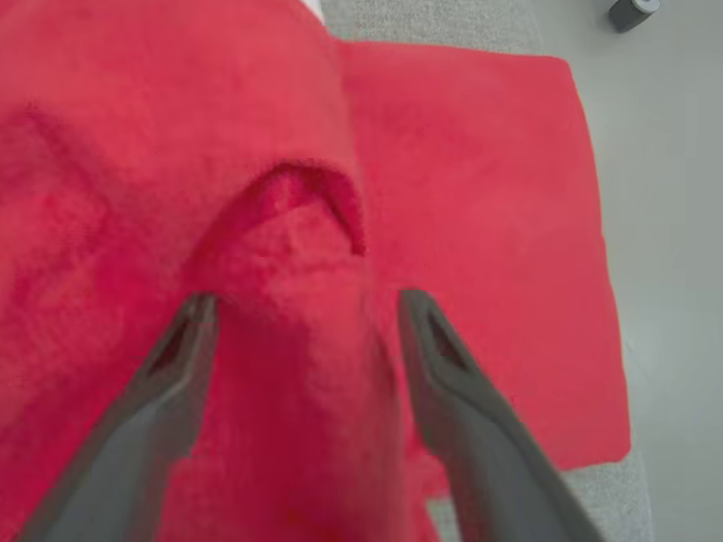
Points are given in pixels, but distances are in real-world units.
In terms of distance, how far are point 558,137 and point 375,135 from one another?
80 millimetres

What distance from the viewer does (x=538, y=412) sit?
186mm

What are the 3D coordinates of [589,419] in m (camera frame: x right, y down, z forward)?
(0.082, 0.054, 0.198)

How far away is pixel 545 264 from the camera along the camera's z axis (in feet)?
0.649

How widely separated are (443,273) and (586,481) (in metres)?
0.101

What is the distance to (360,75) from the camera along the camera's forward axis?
0.182 meters

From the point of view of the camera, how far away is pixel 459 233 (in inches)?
7.34

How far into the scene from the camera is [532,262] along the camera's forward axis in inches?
7.70

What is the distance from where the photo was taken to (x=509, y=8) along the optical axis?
244 millimetres

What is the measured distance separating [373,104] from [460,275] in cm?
6.7

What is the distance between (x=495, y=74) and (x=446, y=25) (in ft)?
0.118

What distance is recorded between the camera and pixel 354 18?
20.7cm

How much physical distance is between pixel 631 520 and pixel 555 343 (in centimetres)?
8.1

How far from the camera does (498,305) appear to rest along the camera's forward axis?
18.7cm

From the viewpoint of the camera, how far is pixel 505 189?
7.74 inches

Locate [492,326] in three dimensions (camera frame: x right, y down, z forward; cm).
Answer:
(4.4, 1.9, 18.5)

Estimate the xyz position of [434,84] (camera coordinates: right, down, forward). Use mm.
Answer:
(26, -69, 192)
